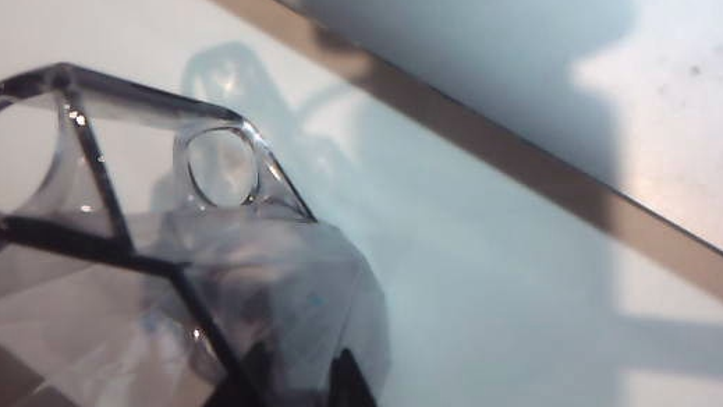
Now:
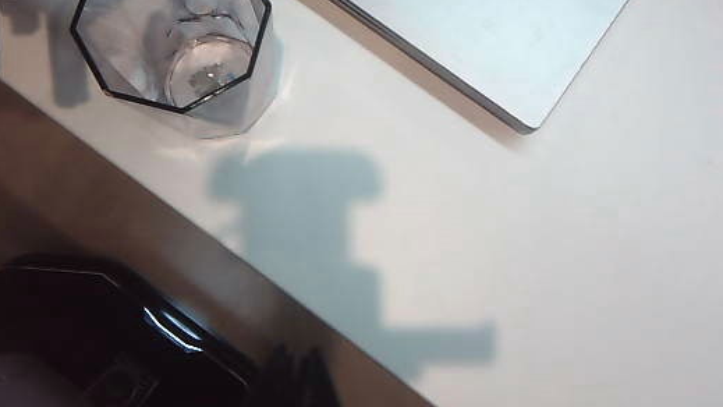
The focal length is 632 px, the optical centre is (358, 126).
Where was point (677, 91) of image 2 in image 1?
out of view
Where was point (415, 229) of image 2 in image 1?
out of view
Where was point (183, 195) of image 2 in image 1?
out of view
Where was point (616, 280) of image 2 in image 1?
out of view
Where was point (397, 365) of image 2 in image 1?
out of view
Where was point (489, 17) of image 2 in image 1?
out of view
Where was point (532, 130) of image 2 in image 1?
out of view
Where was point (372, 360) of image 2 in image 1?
out of view
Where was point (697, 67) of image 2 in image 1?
out of view
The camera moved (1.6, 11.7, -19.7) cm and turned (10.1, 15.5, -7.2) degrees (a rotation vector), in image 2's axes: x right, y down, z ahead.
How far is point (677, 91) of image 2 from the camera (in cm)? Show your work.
In image 1: out of view, so can't triangulate
Depth: about 37.3 cm
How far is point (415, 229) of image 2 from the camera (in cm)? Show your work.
In image 1: out of view, so can't triangulate
Depth: about 35.2 cm
